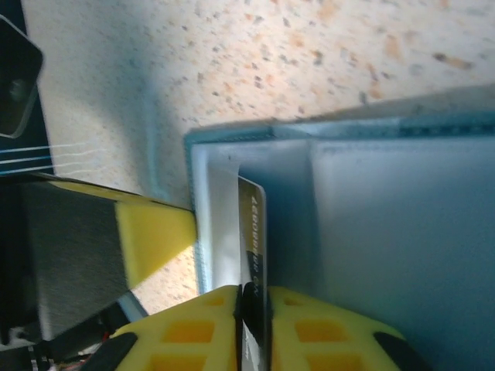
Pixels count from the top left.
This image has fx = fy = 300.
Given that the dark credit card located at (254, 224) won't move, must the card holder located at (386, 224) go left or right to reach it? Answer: left
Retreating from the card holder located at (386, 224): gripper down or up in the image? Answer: down
